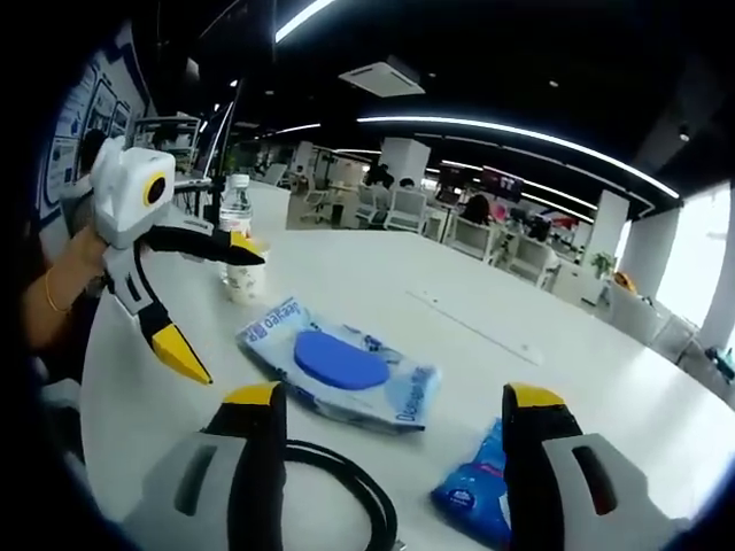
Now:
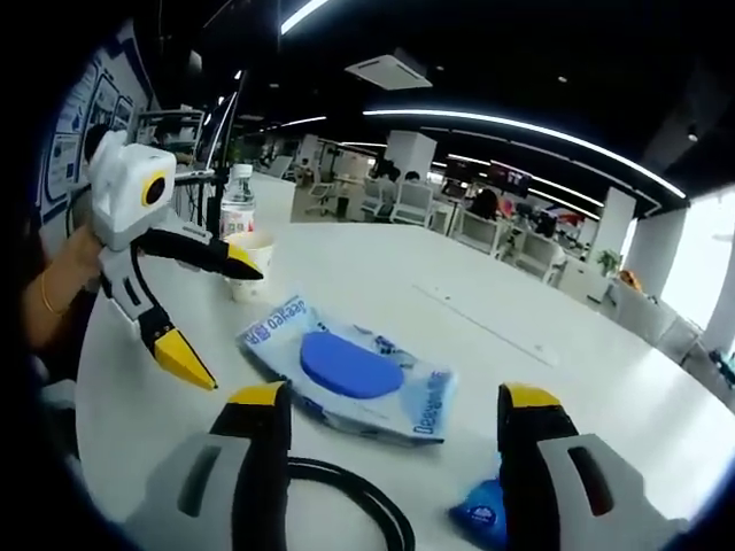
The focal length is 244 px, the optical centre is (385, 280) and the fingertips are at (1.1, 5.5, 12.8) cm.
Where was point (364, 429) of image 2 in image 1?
[352, 417]
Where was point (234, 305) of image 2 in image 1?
[233, 306]
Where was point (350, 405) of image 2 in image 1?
[340, 395]
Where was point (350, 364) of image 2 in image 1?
[341, 360]
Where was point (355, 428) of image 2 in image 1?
[344, 416]
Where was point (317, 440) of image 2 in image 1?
[309, 425]
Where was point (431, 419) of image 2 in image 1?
[414, 408]
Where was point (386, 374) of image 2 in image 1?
[373, 369]
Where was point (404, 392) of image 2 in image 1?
[390, 385]
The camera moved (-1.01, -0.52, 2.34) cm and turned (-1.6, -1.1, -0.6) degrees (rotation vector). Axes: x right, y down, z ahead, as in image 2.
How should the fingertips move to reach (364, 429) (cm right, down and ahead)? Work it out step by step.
Same point in image 1: (352, 417)
Lens distortion: too large to triangulate
Estimated depth ≈ 17.0 cm
Right of the camera ≈ -1.7 cm
Down from the camera ≈ 12.1 cm
From the fingertips = (right, down, depth) − fingertips = (-1.7, 12.1, 17.0) − (1.1, 5.5, 12.8) = (-2.8, 6.6, 4.2) cm
Would the fingertips close on that exact spot? no
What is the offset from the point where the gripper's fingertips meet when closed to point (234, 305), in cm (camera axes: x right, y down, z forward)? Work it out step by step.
Same point in image 1: (233, 306)
Lens distortion: too large to triangulate
Estimated depth ≈ 28.3 cm
Right of the camera ≈ -20.4 cm
Down from the camera ≈ 3.4 cm
From the fingertips = (right, down, depth) − fingertips = (-20.4, 3.4, 28.3) − (1.1, 5.5, 12.8) = (-21.5, -2.1, 15.5) cm
Would the fingertips close on that exact spot? no
